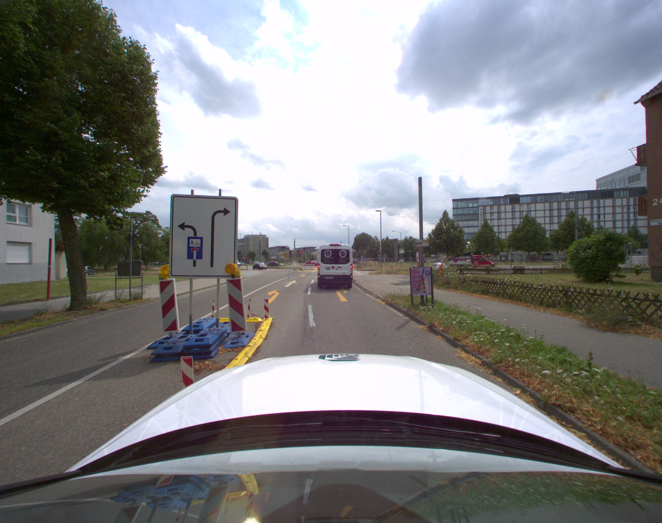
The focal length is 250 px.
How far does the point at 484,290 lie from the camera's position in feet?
31.4

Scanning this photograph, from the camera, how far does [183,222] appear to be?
14.5ft

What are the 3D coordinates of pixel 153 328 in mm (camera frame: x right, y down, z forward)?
(-4585, 1686, 6234)

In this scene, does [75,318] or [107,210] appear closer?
[75,318]

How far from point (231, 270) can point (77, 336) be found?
12.8ft

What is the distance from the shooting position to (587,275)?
11919 mm

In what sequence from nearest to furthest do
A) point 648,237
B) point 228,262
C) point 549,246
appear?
point 228,262 → point 648,237 → point 549,246

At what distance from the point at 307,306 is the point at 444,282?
24.6 ft

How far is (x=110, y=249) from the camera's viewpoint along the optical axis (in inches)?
1852

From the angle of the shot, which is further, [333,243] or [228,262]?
[333,243]

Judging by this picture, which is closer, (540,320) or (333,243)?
(540,320)

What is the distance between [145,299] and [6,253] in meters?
15.3

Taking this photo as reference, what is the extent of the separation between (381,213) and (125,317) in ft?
80.6

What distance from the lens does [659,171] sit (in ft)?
40.0

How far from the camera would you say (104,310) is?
8385mm

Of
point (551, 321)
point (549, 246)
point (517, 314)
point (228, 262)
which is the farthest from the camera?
point (549, 246)

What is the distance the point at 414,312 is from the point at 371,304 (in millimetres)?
2389

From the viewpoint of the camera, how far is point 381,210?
28.1m

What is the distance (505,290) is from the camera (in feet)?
28.0

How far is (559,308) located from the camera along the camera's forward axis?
6.53 metres

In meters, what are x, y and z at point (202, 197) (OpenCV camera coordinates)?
(-2.76, -1.27, 5.13)

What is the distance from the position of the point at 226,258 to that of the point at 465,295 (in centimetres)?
886

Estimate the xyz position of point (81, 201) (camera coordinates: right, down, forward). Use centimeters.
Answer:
(-766, -175, 748)
